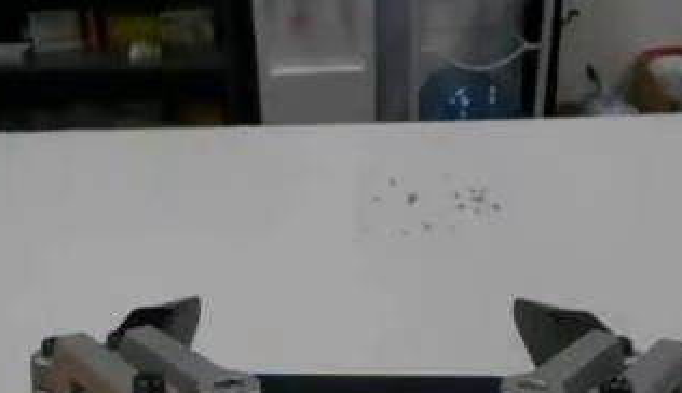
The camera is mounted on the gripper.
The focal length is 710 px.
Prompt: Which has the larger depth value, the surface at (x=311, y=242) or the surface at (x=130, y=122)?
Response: The surface at (x=130, y=122) is further away.

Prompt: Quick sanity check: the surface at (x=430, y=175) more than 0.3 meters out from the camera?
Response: yes

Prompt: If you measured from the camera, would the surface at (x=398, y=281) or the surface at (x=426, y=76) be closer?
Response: The closer one is the surface at (x=398, y=281).

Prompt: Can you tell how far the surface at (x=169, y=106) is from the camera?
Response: Looks like 2.147 meters.

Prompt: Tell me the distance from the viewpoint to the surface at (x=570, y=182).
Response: Roughly 0.608 meters.

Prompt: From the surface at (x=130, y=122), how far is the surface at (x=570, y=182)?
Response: My estimate is 1.707 meters.

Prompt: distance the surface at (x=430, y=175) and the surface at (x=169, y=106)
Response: roughly 1.656 meters

